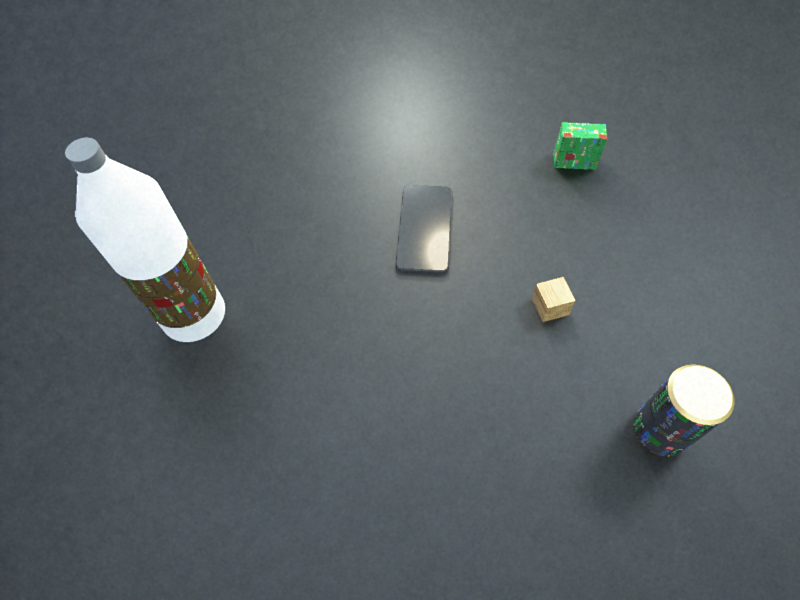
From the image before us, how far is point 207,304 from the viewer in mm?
759

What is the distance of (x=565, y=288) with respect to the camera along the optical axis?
2.542 ft

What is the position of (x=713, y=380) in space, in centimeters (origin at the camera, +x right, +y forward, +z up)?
(32.5, 61.7, -8.3)

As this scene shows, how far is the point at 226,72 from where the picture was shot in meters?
1.065

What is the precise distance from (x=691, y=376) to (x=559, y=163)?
42.2cm

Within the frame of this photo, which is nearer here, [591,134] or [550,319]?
[550,319]

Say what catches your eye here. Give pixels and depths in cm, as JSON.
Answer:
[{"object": "block", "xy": [553, 299], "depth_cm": 76.7}, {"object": "phone", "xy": [424, 229], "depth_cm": 86.7}]

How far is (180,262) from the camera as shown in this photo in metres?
0.674

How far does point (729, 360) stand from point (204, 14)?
1.092 m

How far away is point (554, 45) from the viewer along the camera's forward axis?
1078 mm

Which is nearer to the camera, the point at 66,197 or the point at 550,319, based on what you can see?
the point at 550,319

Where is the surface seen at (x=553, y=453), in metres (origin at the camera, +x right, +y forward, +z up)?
(0.182, 0.705, -0.182)

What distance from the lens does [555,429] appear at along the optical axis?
2.361 feet

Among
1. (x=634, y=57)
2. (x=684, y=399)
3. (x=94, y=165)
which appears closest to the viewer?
(x=94, y=165)

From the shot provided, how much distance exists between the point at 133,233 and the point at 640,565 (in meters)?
0.636

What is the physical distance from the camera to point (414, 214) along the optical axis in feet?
2.890

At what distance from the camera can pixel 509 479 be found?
691mm

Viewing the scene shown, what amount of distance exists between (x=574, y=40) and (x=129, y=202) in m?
0.855
